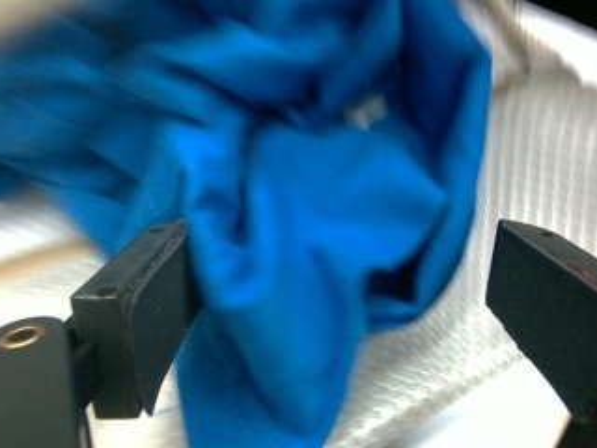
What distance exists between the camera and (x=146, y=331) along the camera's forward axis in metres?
0.066

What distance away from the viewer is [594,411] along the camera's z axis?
0.066m

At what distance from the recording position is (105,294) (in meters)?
0.060

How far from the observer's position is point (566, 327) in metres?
0.071

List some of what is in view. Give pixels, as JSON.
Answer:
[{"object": "blue cloth", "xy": [303, 215]}]

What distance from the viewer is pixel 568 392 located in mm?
71

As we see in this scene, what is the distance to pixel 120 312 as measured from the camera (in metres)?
0.060

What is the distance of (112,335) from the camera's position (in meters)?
0.061

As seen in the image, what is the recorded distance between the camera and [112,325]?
6.0 cm
